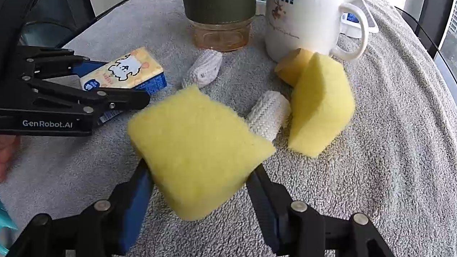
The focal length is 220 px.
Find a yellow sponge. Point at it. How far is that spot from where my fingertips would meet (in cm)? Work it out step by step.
Where the fingertips would meet: at (201, 168), depth ≈ 12.9 cm
Yellow sponge: at (199, 149), depth ≈ 10.2 cm
Ahead = object depth − fingertip depth = 10.2 − 12.9 = -2.7 cm
Right of the fingertips ≈ -0.1 cm
Down from the fingertips ≈ -1.7 cm
Straight-line distance = √(ahead² + right² + down²) = √((-2.7)² + (-0.1)² + (-1.7)²) = 3.2 cm
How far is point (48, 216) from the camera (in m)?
0.063
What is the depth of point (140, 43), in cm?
30.2
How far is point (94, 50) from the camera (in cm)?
31.0
